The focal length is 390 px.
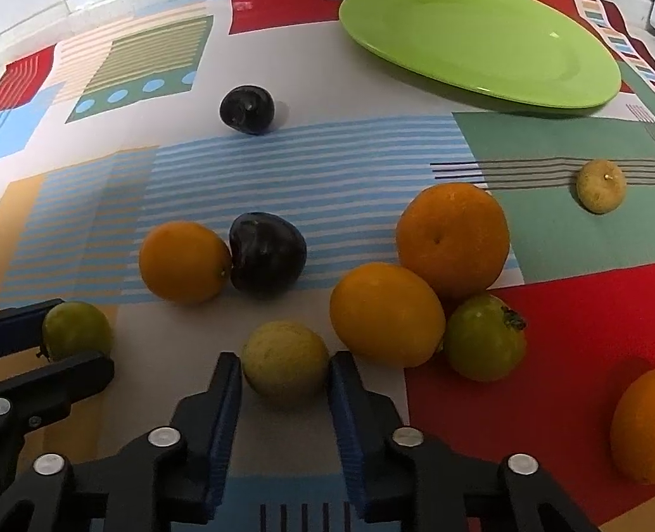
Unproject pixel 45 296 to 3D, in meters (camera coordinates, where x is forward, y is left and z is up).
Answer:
(0.151, 0.134, -0.016)

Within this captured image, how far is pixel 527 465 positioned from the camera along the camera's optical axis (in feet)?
0.22

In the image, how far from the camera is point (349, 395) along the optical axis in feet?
0.32

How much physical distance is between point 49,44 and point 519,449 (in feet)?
1.71

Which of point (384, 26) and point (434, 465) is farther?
point (384, 26)

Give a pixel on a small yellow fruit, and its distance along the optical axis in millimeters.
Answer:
[600,185], 144 millimeters

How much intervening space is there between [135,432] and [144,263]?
63 millimetres

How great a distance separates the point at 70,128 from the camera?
0.23 meters

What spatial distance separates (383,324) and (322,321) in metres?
0.04

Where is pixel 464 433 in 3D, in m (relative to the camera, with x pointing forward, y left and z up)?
(0.116, -0.047, -0.055)

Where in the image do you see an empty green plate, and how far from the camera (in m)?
(479,42), 0.241 m

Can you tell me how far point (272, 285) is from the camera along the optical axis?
135 millimetres

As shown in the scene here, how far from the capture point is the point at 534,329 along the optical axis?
133 millimetres

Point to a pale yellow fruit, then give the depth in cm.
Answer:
(286, 361), 10.9 cm

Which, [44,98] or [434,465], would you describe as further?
[44,98]

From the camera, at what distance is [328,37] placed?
0.845ft

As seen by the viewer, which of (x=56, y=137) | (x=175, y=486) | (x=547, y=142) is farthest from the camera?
(x=56, y=137)

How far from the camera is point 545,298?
13.9 centimetres

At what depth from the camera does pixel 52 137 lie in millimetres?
223

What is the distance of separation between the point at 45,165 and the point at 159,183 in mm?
108
